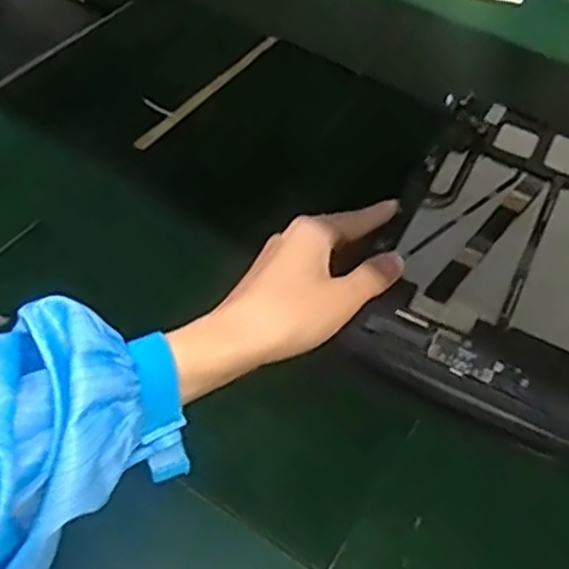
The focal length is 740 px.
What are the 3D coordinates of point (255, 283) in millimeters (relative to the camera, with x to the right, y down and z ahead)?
(-15, -1, 390)

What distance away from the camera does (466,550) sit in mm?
409

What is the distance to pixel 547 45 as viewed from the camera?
791mm

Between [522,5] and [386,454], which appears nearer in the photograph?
[386,454]

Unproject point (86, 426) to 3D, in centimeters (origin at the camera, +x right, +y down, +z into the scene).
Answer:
(-8.1, 5.8, 31.3)

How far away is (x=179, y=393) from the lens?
1.205ft

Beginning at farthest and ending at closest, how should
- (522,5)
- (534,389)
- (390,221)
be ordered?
(522,5)
(390,221)
(534,389)

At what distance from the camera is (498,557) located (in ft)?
1.336

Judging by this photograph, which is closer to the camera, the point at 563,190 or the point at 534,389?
the point at 534,389

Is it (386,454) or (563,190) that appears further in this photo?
(563,190)

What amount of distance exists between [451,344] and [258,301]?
4.55 inches

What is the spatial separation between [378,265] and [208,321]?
0.367ft

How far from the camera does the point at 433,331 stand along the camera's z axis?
42.3 cm

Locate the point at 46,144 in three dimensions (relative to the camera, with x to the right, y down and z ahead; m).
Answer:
(-0.196, -0.116, 0.615)

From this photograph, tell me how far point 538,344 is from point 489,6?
52.6 cm

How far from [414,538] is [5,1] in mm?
691

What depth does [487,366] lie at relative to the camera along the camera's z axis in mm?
412

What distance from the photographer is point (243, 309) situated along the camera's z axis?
37.9 cm

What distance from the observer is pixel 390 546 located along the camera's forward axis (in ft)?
1.336

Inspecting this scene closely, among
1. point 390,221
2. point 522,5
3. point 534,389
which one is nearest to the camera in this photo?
point 534,389

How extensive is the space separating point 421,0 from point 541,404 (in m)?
0.563

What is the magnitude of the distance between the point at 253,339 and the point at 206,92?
340 millimetres

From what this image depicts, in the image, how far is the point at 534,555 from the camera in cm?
40.7
